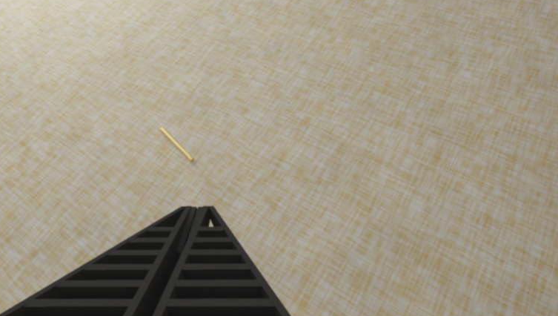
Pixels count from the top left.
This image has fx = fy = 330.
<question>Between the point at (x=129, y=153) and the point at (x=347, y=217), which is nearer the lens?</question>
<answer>The point at (x=347, y=217)</answer>
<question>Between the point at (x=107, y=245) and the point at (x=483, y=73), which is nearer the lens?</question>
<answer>The point at (x=107, y=245)</answer>
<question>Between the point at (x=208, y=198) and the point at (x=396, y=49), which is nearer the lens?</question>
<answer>The point at (x=208, y=198)</answer>
